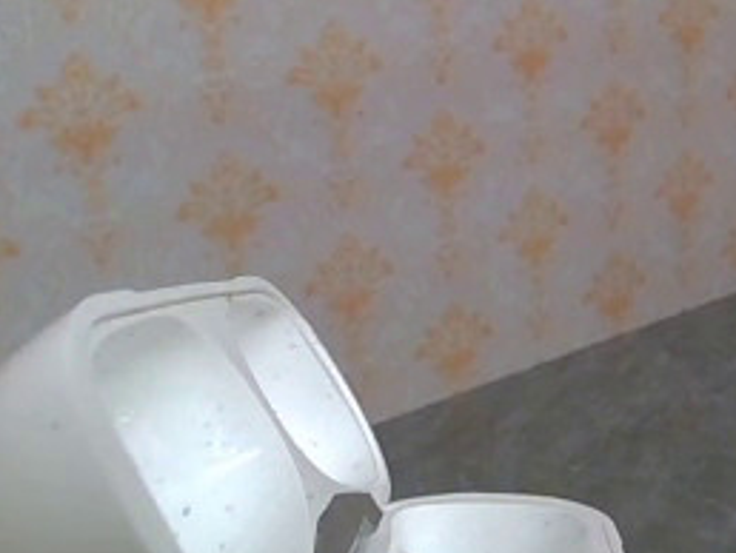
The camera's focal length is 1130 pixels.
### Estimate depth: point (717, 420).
It's about 67.7 cm away.

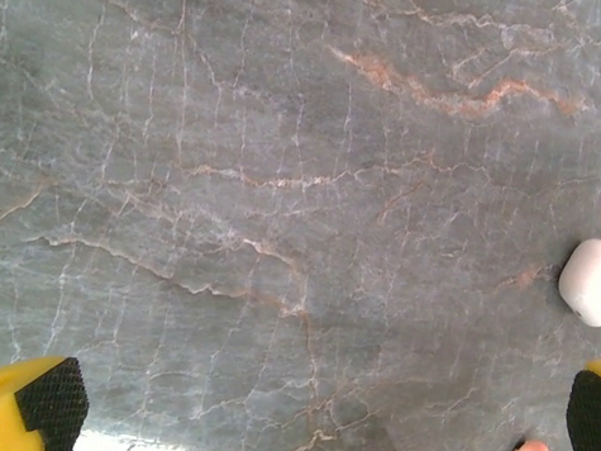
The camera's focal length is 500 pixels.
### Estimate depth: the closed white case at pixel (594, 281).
It's about 29.4 cm away.

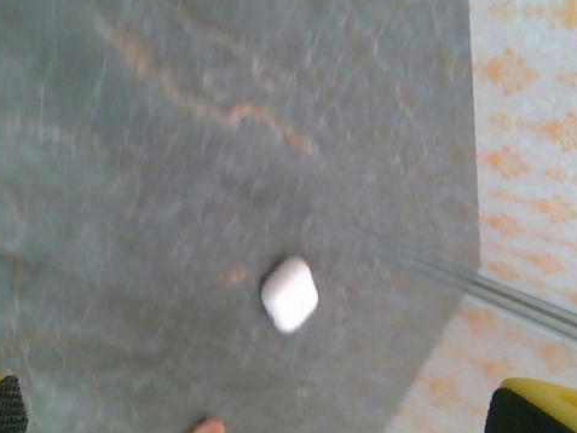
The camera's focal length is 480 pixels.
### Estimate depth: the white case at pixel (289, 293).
It's about 35.0 cm away.

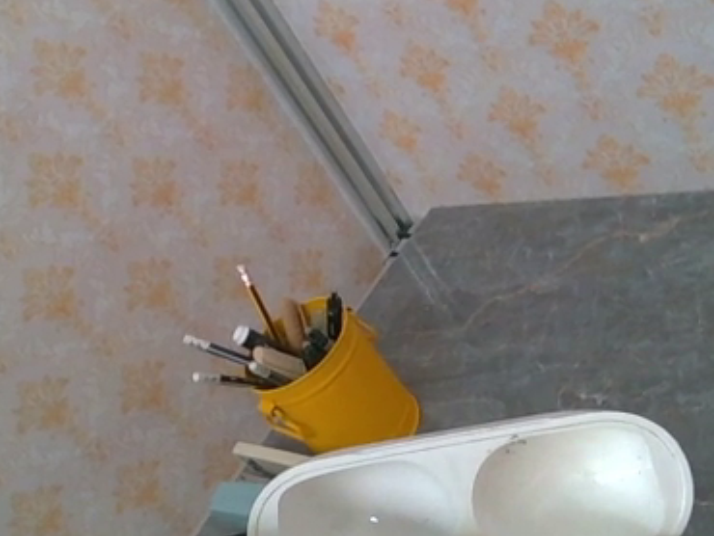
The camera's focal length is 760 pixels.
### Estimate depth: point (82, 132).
It's about 65.5 cm away.

